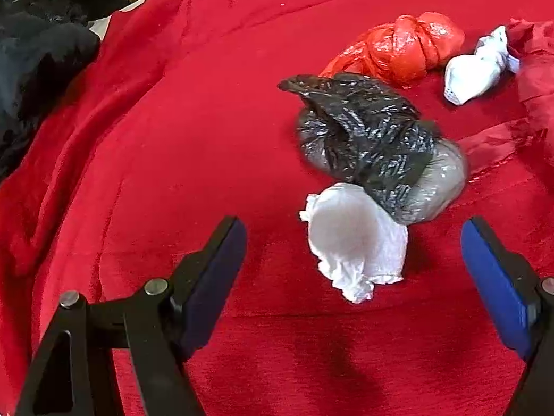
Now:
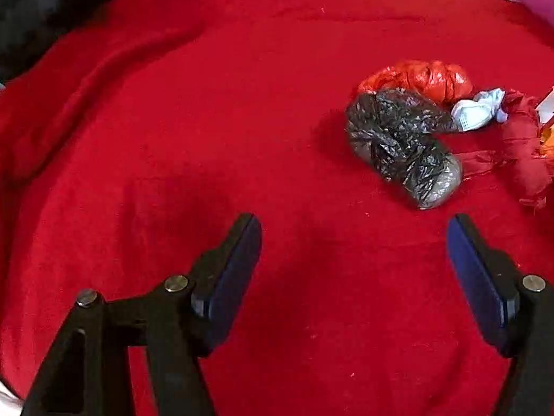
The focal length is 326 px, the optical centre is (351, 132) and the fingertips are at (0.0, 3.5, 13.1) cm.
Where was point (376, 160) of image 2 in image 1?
[337, 164]
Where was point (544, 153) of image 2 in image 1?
out of view
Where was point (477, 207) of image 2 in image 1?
[498, 220]
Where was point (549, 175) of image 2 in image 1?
out of view
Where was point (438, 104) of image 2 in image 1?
[421, 72]
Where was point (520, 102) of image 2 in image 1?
[532, 35]
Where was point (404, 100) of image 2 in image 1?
[367, 81]
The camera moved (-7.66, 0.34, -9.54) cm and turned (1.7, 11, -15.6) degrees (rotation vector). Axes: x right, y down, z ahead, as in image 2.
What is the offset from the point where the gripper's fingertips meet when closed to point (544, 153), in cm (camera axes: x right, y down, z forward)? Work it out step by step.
In image 1: out of view, so can't triangulate
Depth ≈ 25.6 cm
Right of the camera ≈ 17.4 cm
Down from the camera ≈ 1.9 cm
From the fingertips = (right, down, depth) − fingertips = (17.4, 1.9, 25.6) − (0.0, 3.5, 13.1) = (17.4, -1.6, 12.5) cm
Would closing now pinch that exact spot? no
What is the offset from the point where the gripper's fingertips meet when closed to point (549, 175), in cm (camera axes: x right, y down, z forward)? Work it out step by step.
In image 1: out of view, so can't triangulate
Depth ≈ 24.2 cm
Right of the camera ≈ 17.1 cm
Down from the camera ≈ 3.7 cm
From the fingertips = (right, down, depth) − fingertips = (17.1, 3.7, 24.2) − (0.0, 3.5, 13.1) = (17.1, 0.2, 11.1) cm
Would closing now pinch that exact spot? no
